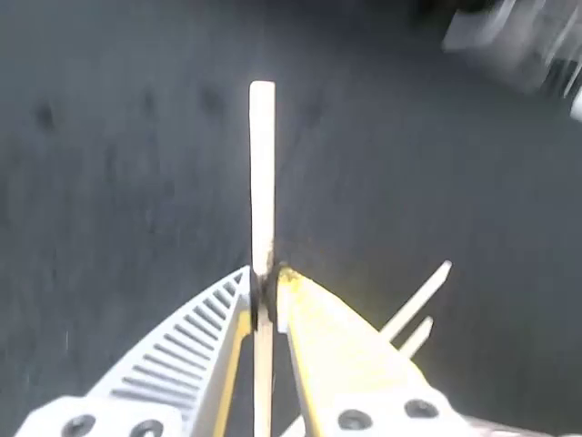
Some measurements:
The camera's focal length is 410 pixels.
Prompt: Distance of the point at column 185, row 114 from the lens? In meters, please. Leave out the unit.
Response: 0.298

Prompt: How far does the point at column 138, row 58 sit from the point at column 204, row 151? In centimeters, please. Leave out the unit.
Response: 8.6

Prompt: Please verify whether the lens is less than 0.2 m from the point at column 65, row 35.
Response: No.

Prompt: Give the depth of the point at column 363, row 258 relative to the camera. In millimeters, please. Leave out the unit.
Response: 289

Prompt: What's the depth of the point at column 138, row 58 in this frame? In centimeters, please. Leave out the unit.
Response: 30.3

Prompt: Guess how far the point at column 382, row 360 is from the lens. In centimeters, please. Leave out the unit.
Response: 9.1

